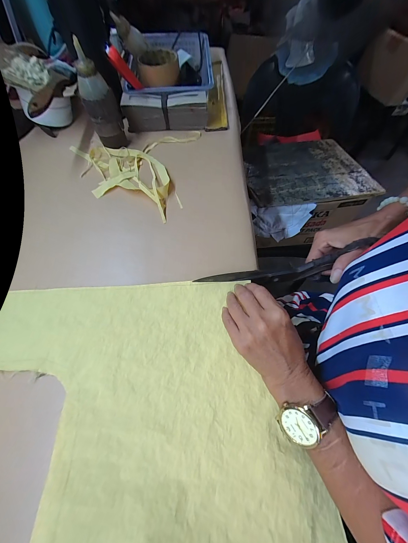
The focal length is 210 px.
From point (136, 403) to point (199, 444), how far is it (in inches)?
3.15

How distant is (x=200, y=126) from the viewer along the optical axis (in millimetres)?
439

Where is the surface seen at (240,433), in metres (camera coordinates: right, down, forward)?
(0.039, 0.174, 0.229)

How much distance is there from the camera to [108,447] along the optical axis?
223 mm

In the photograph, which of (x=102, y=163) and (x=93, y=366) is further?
(x=102, y=163)

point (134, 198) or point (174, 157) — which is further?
point (174, 157)

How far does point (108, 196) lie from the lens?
36.6 centimetres

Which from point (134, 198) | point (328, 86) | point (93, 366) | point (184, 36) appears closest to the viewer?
point (93, 366)

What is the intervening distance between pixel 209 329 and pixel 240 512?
174 mm

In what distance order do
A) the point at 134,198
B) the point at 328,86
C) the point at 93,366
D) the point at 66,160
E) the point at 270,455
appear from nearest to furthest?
the point at 270,455, the point at 93,366, the point at 134,198, the point at 66,160, the point at 328,86

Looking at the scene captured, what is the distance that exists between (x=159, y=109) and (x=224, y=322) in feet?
1.328

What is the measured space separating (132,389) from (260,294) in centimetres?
18.4

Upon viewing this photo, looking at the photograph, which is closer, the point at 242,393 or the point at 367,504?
the point at 367,504

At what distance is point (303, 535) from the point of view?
7.82 inches

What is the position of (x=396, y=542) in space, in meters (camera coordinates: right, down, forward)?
(0.130, 0.184, 0.145)

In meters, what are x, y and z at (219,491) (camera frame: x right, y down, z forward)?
(0.016, 0.219, 0.212)

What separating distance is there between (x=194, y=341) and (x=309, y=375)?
13.1 cm

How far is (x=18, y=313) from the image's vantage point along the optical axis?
282 millimetres

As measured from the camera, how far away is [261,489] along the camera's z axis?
212 millimetres

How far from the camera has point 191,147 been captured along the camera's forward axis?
42.6cm

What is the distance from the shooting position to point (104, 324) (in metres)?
0.280

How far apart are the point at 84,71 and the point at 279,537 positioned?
0.604 meters

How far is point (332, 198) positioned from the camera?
57.7 centimetres
